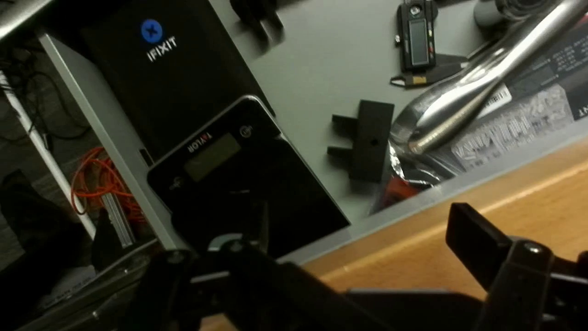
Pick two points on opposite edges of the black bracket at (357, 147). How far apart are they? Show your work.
True size ~ 7.9 cm
Endpoints: (353, 179), (365, 100)
Size in the image = sqrt((365 - 353)**2 + (179 - 100)**2) = 80 px
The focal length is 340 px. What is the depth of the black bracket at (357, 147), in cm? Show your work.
Depth = focal length * true size / size in the image = 340 * 7.9 / 80 = 33.6 cm
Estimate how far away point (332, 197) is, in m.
0.37
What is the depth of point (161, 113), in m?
0.35
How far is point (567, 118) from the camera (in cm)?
28.8
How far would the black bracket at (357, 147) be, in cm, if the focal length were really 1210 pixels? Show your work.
Depth = focal length * true size / size in the image = 1210 * 7.9 / 80 = 119.5 cm
